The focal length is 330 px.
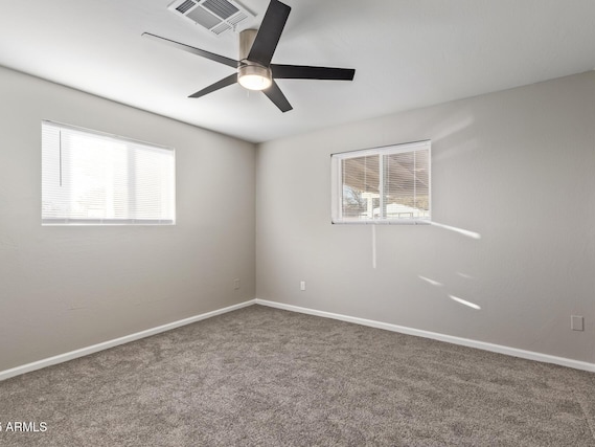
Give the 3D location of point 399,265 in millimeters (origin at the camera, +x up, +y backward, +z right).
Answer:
(-457, -3525, 1122)

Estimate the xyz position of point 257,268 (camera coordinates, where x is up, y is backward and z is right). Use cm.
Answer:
(-67, -485, -58)

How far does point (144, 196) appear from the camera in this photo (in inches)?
142

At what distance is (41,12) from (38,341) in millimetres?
2431

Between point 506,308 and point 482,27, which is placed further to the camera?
point 506,308

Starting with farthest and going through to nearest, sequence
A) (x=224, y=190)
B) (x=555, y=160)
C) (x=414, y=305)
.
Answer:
(x=224, y=190), (x=414, y=305), (x=555, y=160)

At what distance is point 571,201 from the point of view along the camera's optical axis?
2.59 metres

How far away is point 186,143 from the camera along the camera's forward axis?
3.94 metres

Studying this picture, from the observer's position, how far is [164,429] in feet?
6.26

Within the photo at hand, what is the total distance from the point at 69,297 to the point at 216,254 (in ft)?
5.49

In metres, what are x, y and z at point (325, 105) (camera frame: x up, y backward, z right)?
(1.21, -3.32, 0.29)

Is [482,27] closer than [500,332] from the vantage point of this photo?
Yes

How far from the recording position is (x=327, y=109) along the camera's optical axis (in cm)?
344

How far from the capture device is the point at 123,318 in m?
3.33

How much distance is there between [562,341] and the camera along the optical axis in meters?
2.64

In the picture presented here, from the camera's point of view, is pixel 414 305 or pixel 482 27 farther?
pixel 414 305

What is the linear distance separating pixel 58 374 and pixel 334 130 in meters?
3.60

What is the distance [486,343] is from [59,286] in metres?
3.86

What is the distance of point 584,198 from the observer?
2542 mm

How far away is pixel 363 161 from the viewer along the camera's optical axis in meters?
3.89

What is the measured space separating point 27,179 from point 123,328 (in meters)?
1.60

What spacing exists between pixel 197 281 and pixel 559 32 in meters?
4.02

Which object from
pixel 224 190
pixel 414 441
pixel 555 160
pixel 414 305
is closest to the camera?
pixel 414 441
